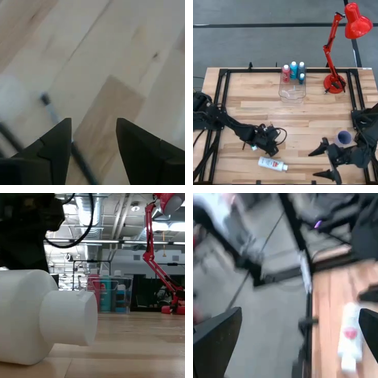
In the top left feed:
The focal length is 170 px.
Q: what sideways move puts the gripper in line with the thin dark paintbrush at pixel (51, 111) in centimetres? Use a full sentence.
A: Lining my fingers up with the thin dark paintbrush at pixel (51, 111) takes a sideways move of 3.9 centimetres to the left.
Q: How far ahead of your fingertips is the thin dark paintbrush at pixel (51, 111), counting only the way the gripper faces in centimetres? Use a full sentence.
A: Only counting the approach direction, the thin dark paintbrush at pixel (51, 111) is forward of the fingertip plane by 4.5 centimetres.
